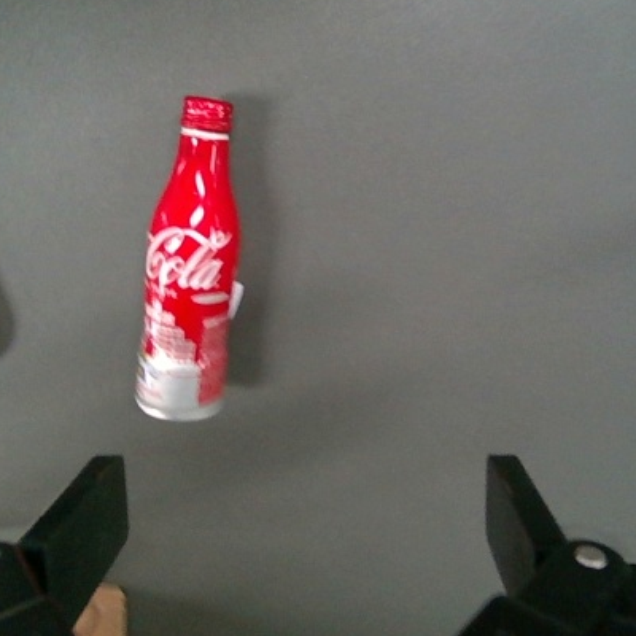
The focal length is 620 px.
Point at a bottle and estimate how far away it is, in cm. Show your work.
Location: (190, 259)
Opposite edges: (182, 420), (207, 98)
Size in the image = √((207 − 182)² + (420 − 98)²) = 323 px
Real size ≈ 18.5 cm
Depth = focal length × real size / size in the image = 620 × 18.5 / 323 = 35.5 cm
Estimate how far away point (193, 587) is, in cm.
44.4
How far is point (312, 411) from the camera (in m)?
0.410
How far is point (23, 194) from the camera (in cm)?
37.8
